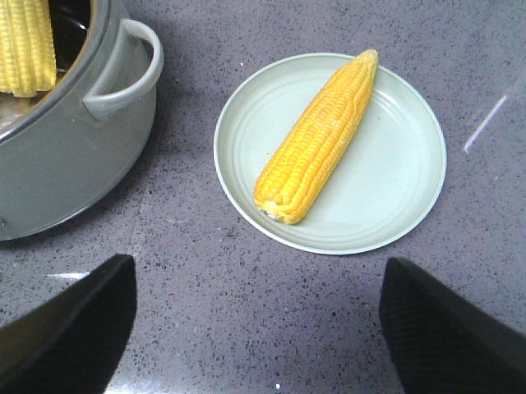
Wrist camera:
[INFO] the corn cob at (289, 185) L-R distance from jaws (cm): right by 2.2
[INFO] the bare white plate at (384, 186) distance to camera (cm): 35.1
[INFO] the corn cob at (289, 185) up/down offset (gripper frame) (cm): down by 4.0
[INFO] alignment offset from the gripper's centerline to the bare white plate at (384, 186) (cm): right by 10.6 and down by 5.7
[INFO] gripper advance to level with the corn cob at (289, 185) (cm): 18.6
